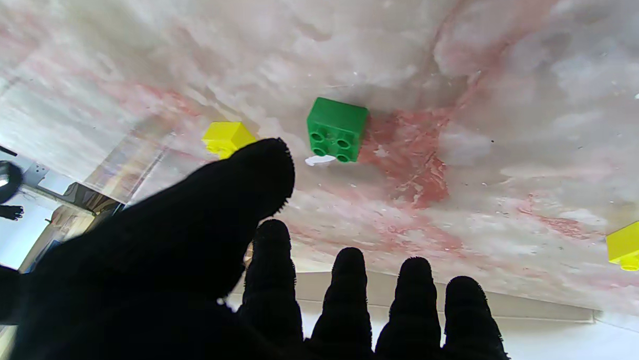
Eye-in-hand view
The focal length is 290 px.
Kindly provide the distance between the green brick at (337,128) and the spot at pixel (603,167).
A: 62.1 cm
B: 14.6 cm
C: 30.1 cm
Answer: B
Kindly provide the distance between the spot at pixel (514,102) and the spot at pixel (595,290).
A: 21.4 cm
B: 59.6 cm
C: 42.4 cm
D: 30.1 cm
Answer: D
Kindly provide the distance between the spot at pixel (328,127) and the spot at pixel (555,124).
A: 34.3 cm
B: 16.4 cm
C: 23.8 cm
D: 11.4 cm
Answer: D
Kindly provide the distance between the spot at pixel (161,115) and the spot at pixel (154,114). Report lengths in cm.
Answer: 0.8 cm
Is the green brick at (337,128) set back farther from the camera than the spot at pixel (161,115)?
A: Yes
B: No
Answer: B
